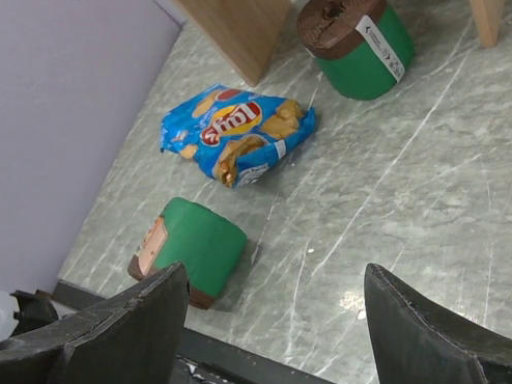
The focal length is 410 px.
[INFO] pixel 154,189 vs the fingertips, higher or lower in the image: higher
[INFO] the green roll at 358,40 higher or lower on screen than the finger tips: higher
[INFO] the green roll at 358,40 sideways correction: 82 millimetres right
